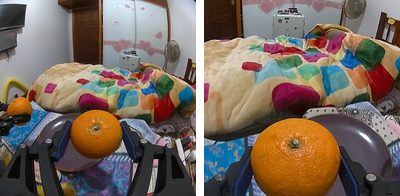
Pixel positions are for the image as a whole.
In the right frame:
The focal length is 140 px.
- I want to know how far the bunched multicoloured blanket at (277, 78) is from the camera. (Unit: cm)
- 43.2 cm
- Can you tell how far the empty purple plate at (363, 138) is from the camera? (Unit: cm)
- 26.0 cm
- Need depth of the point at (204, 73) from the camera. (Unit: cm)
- 45.8 cm
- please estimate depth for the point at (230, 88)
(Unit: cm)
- 42.8 cm
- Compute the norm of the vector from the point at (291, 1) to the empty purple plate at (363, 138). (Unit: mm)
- 1950 mm
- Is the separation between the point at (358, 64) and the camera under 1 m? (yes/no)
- yes
